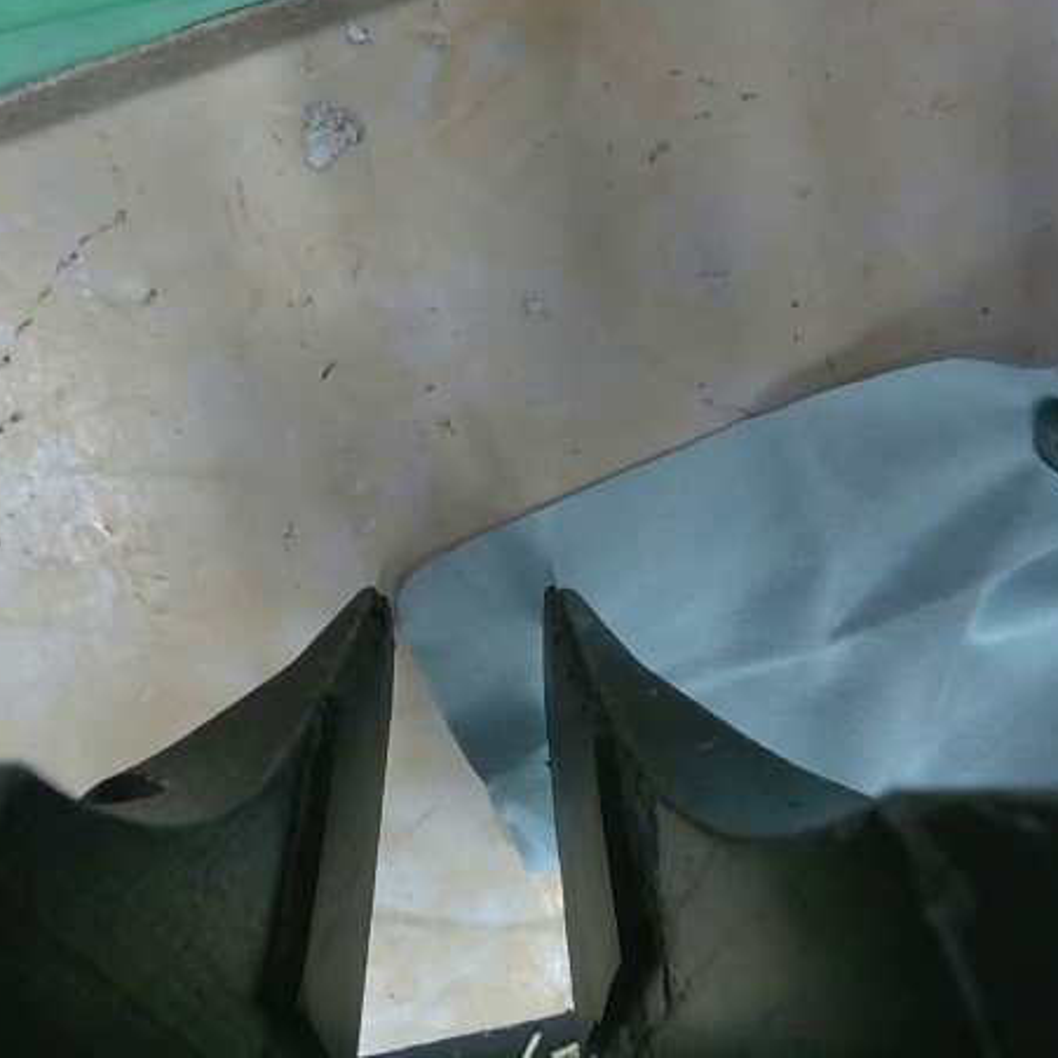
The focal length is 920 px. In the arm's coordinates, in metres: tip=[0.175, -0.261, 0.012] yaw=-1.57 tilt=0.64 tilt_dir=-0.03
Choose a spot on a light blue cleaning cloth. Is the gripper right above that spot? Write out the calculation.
Light blue cleaning cloth: pixel (859, 571)
Going straight down, the gripper lands at: (468, 609)
Offset right in the image ≈ 0.063 m
Offset up in the image ≈ 0.008 m
Image right, in the arm's axes = (cos(yaw), sin(yaw)) = (cos(-1.57), sin(-1.57)) = (0.001, -1.000)
Image up, in the arm's axes = (-sin(yaw), cos(yaw)) = (1.000, 0.001)
Move = offset right · image right + offset up · image up = 0.063 · (0.001, -1.000) + 0.008 · (1.000, 0.001) = (0.008, -0.063) m
New position = tip + move = (0.175, -0.261) + (0.008, -0.063) = (0.183, -0.324) m
Distance to move = √(0.008² + (-0.063)²) = 0.064 m
Lined up (within 0.02 m)? 0.064 ≥ 0.02, so no
